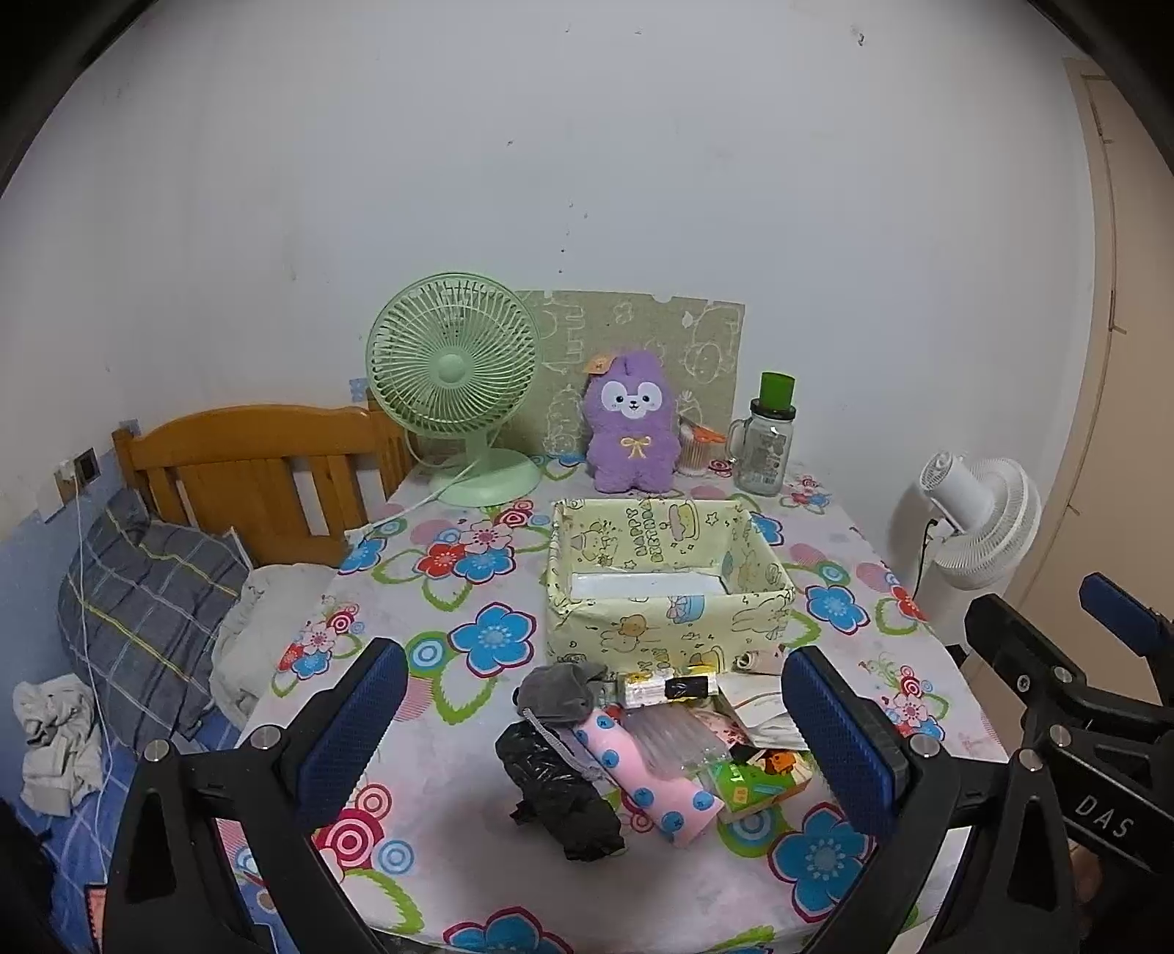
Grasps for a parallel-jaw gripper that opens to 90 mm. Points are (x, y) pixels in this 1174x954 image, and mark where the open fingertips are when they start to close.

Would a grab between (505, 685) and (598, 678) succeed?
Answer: No

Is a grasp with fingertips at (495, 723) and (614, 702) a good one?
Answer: Yes

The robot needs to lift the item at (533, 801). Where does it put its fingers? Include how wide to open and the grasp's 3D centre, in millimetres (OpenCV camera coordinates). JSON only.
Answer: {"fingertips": [[485, 738], [605, 724]], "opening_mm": 87, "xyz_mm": [-33, 157, 297]}

